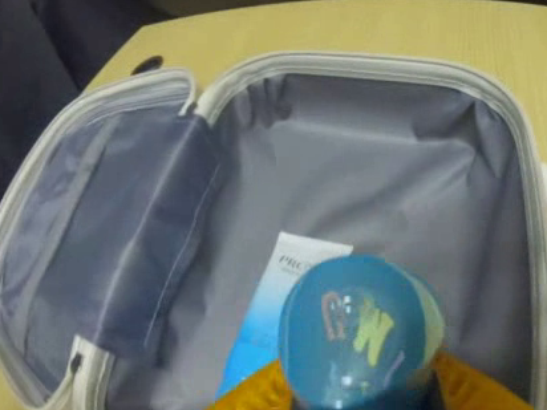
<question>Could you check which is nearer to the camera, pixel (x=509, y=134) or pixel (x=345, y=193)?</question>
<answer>In the comparison between pixel (x=509, y=134) and pixel (x=345, y=193), the closer to the camera is pixel (x=509, y=134).</answer>
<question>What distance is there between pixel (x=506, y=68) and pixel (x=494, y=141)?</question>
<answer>Pixel (x=506, y=68) and pixel (x=494, y=141) are 6.1 in apart.</answer>
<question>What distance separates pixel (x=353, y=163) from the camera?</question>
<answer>The scene depth at pixel (x=353, y=163) is 13.0 in.</answer>
